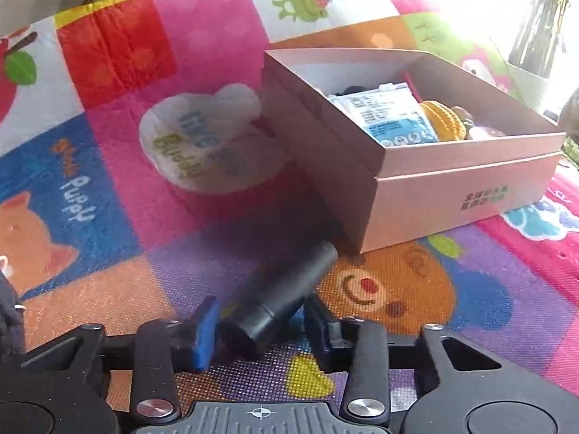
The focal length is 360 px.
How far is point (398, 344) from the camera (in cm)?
9.9
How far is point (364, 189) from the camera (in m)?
0.186
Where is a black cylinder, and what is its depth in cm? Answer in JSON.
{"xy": [257, 319], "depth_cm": 13.6}
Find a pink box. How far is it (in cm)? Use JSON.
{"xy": [387, 196], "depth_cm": 18.0}
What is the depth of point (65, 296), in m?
0.180
